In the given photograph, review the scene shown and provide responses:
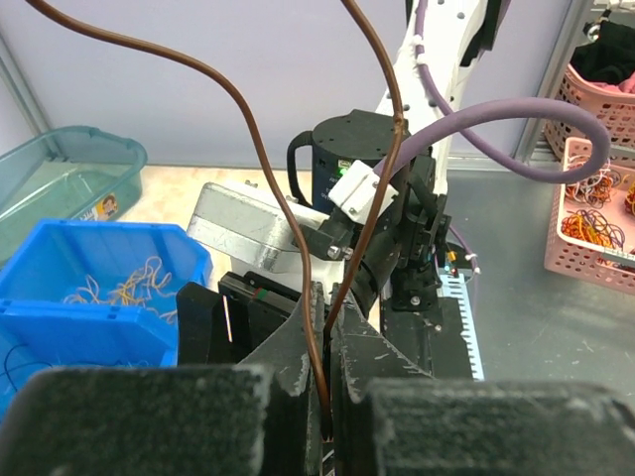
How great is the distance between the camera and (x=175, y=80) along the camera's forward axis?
0.835 metres

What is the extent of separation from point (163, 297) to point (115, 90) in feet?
1.556

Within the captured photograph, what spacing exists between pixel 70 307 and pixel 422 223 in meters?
0.432

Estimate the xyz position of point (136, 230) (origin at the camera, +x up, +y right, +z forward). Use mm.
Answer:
(10, -255, 610)

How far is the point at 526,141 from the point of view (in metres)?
0.853

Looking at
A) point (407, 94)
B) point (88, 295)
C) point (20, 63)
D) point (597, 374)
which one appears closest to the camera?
point (407, 94)

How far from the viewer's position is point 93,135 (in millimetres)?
846

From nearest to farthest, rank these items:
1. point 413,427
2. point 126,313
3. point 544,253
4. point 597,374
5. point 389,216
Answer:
point 413,427, point 389,216, point 126,313, point 597,374, point 544,253

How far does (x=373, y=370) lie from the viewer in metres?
0.076

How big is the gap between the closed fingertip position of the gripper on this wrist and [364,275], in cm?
11.1

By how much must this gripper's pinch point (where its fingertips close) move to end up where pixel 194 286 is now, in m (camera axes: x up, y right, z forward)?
(-0.005, -0.065, 0.065)

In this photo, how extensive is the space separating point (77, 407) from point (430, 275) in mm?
647

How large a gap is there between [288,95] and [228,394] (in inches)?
33.70

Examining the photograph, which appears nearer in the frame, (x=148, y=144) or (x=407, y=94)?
(x=407, y=94)

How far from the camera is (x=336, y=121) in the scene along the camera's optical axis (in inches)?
9.82

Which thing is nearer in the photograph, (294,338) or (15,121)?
(294,338)

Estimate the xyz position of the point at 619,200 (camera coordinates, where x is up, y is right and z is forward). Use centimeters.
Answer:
(6.8, 55.5, 76.6)

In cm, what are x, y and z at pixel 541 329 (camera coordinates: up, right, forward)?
(-13.2, 32.2, 60.5)

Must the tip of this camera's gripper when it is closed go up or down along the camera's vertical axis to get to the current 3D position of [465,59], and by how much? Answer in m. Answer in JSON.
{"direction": "up", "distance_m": 0.206}

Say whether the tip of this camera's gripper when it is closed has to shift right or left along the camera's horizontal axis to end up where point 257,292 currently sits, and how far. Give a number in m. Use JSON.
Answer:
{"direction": "left", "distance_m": 0.033}

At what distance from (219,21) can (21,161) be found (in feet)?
1.548

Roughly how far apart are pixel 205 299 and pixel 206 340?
22mm

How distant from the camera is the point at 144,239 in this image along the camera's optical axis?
61.9 centimetres

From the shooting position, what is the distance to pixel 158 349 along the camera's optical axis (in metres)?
0.536

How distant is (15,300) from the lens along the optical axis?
519mm

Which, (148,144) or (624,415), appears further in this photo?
(148,144)

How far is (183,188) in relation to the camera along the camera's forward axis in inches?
33.13
